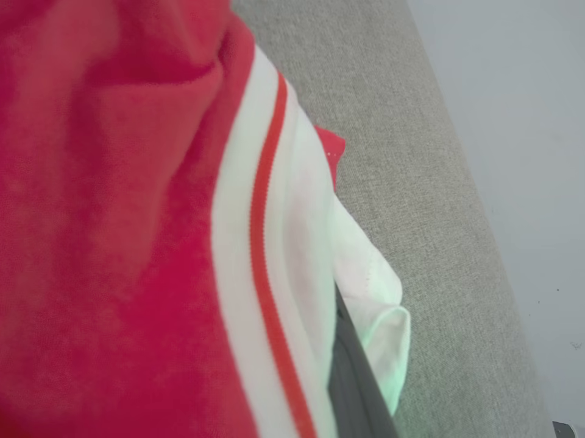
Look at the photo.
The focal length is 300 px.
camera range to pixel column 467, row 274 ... 17.9 centimeters.
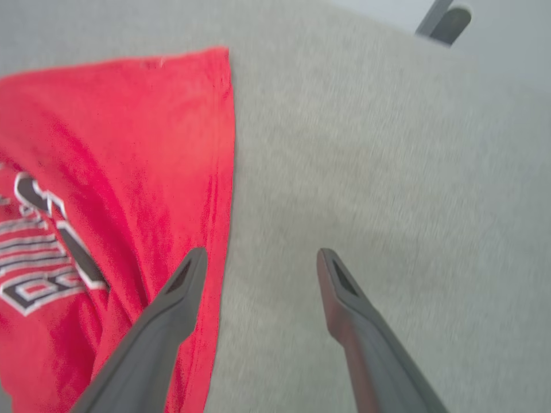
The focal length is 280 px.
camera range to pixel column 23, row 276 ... 18.0 centimeters.
